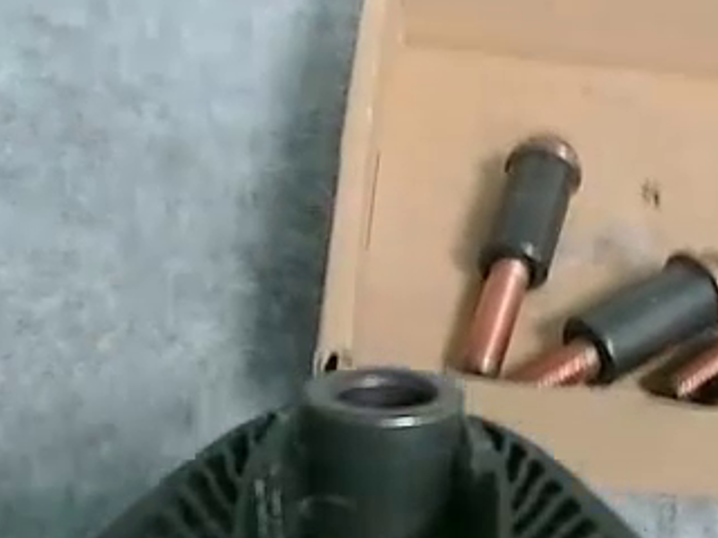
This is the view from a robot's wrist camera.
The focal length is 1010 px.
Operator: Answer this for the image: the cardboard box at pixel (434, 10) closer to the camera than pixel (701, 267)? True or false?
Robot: false
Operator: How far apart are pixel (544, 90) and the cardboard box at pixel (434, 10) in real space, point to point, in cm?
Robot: 4.1 centimetres
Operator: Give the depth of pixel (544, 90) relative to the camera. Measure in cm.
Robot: 30.3 centimetres
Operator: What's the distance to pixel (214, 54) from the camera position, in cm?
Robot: 30.7 centimetres
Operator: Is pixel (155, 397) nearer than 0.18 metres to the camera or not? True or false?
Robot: false
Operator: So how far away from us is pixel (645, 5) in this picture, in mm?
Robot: 297 millimetres
